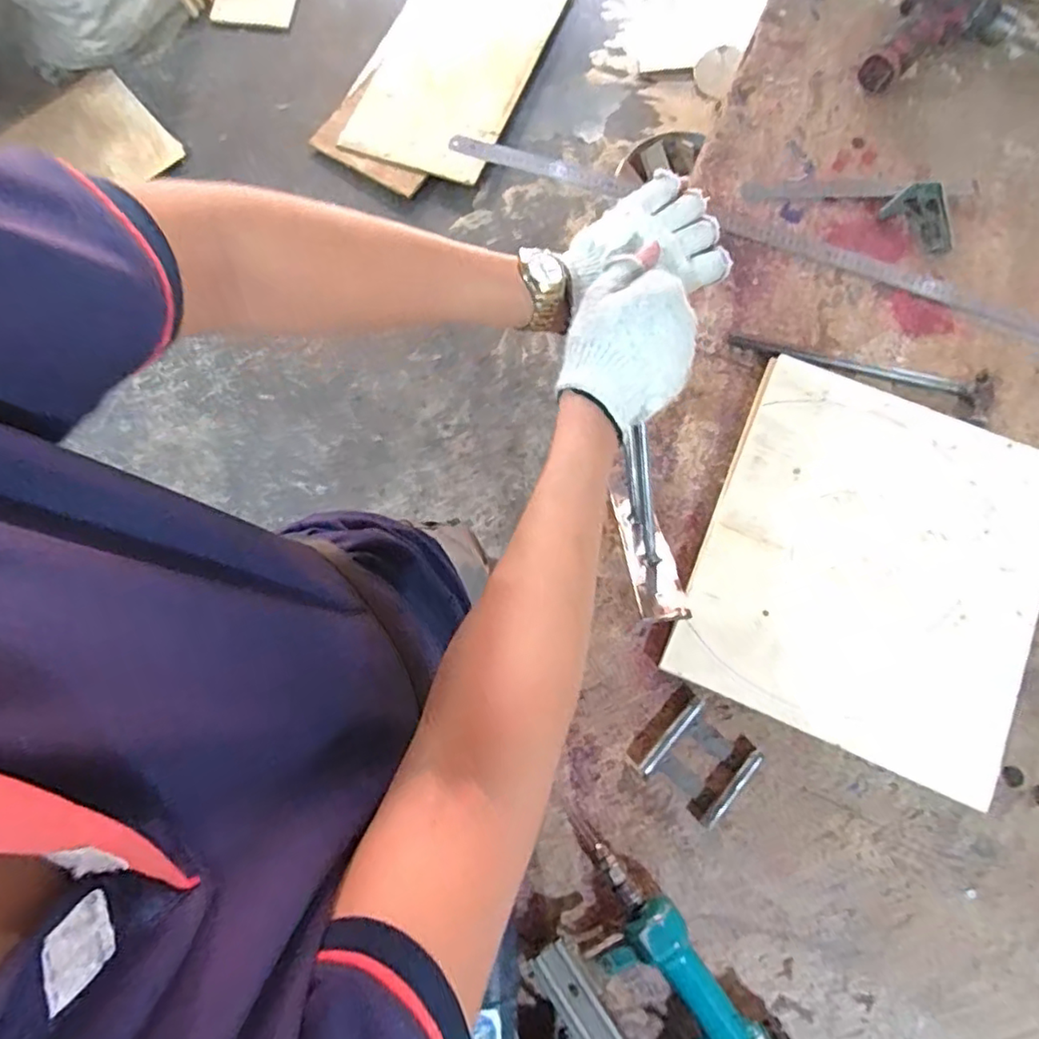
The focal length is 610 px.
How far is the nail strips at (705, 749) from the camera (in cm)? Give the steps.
Edges: (650, 720), (739, 794)
True span parallel to the image plane: about 11.8 cm
Span in the image = sqrt((739 - 650)^2 + (794 - 720)^2) = 116 px
Distance from the camera = focal length * true span / span in the image = 610 * 11.8 / 116 = 62.1 cm
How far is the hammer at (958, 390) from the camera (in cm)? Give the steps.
Edges: (731, 335), (988, 416)
True span parallel to the image plane: about 31.4 cm
Span in the image = sqrt((988 - 731)^2 + (416 - 335)^2) = 269 px
Distance from the camera = focal length * true span / span in the image = 610 * 31.4 / 269 = 71.2 cm
